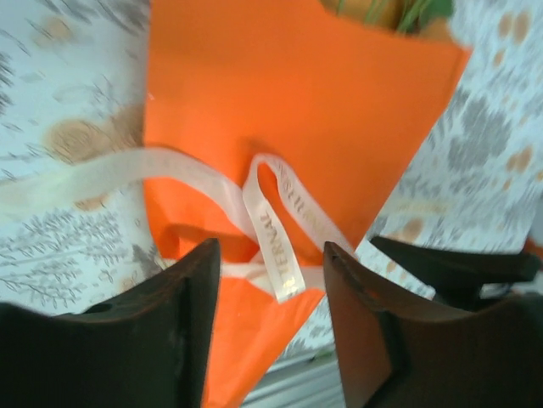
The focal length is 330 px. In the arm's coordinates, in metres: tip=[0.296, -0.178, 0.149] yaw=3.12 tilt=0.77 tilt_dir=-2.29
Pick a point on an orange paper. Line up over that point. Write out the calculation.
Orange paper: at (297, 111)
Spot straight below the gripper: (191, 191)
Error right in the image ≈ 0.089 m
Error up in the image ≈ 0.053 m
Image right, in the arm's axes = (cos(yaw), sin(yaw)) = (cos(3.12), sin(3.12)) = (-1.000, 0.022)
Image up, in the arm's axes = (-sin(yaw), cos(yaw)) = (-0.022, -1.000)
Move = error right · image right + error up · image up = 0.089 · (-1.000, 0.022) + 0.053 · (-0.022, -1.000) = (-0.090, -0.051) m
Goal = tip + move = (0.296, -0.178) + (-0.090, -0.051) = (0.206, -0.229) m
Distance to move = √((-0.090)² + (-0.051)²) = 0.103 m
Already lined up (within 0.02 m)? 0.103 ≥ 0.02, so no
